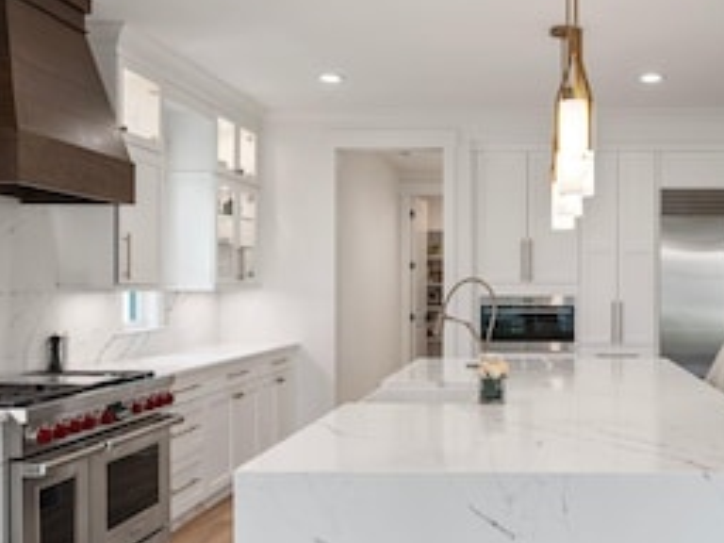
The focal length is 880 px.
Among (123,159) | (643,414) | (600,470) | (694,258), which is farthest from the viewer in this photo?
(694,258)

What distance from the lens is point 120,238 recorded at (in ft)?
15.0

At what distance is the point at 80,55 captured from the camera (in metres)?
4.06

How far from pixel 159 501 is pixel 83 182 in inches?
59.2

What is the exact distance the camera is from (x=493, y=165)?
6459 mm

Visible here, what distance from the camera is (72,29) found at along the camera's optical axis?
405 cm

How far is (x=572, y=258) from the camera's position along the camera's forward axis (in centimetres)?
634

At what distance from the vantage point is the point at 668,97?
574 cm

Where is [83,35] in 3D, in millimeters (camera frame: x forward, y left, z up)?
(4131, 1151, 1011)

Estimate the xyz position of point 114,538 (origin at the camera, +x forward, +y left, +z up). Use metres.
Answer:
(3.90, 0.99, -1.12)

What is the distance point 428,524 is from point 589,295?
461 centimetres

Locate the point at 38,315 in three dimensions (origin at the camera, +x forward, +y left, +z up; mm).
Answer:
(4473, 1458, -214)

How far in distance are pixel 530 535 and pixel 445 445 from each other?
41 cm

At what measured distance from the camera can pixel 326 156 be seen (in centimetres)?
662

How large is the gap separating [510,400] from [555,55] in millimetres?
2410

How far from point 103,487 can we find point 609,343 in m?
3.79

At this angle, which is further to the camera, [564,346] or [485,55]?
[564,346]

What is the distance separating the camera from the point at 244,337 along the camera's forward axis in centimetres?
668

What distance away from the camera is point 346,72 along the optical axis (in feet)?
17.9

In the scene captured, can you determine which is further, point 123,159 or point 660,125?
point 660,125

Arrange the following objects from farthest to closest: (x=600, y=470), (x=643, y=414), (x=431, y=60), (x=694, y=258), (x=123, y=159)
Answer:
(x=694, y=258), (x=431, y=60), (x=123, y=159), (x=643, y=414), (x=600, y=470)

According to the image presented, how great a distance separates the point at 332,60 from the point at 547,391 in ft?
8.68

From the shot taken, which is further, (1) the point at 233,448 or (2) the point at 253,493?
(1) the point at 233,448
